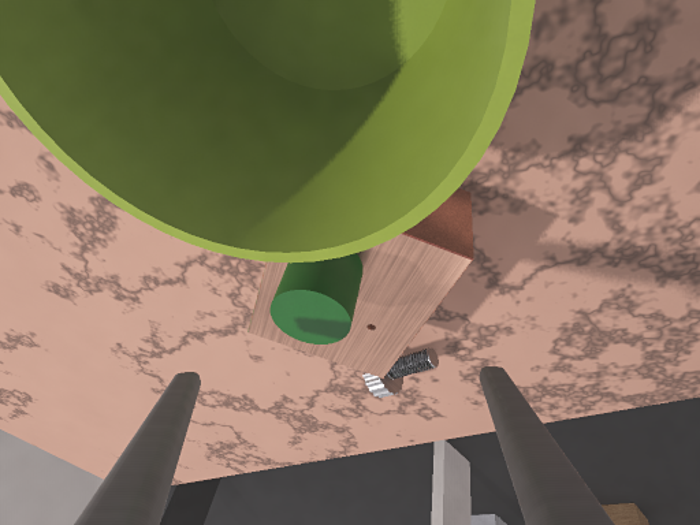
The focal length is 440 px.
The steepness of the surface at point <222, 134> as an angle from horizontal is 86 deg.
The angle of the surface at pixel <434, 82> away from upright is 7 deg.
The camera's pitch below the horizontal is 46 deg.
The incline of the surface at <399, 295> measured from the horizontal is 0 deg.
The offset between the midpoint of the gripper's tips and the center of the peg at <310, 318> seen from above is 0.015 meters.
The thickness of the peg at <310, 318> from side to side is 0.029 meters.
